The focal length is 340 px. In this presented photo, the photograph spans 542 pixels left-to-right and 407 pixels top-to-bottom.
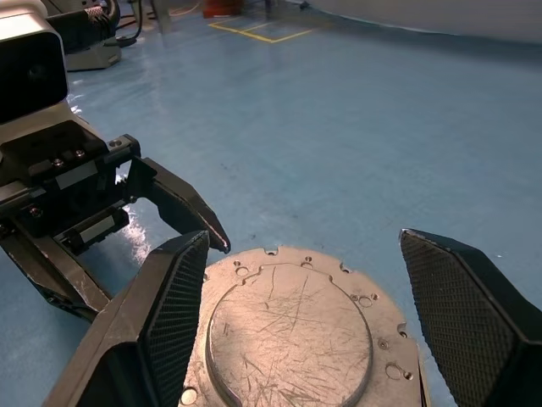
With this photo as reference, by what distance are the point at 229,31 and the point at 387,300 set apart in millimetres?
820

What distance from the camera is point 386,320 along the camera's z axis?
10.2 cm

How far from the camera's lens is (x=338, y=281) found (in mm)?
114

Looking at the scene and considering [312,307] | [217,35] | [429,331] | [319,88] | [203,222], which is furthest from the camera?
[217,35]

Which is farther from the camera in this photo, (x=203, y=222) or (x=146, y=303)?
(x=203, y=222)

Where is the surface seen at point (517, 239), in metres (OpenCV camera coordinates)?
(0.151, 0.023, 0.198)

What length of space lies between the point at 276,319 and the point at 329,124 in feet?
0.907

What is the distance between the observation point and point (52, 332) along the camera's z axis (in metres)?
0.181

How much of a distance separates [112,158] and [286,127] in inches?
8.36

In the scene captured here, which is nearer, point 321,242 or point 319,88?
point 321,242

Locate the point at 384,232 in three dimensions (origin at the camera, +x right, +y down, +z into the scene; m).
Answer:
(0.076, 0.020, 0.214)

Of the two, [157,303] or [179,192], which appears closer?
[157,303]

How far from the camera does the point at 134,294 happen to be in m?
0.064

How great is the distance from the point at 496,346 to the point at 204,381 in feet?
0.228

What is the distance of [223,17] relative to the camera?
940 millimetres

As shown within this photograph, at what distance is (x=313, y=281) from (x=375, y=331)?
2.4 centimetres

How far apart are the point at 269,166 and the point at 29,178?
18.3cm

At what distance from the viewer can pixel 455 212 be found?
22.2 centimetres

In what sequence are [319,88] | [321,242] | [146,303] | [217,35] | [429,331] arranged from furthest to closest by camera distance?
[217,35]
[319,88]
[321,242]
[429,331]
[146,303]

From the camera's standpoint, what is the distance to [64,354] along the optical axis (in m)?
0.171

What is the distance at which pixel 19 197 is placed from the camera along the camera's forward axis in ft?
0.470

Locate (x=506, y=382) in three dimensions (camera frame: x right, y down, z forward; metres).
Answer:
(0.043, 0.033, 0.060)

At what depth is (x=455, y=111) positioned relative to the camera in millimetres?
343
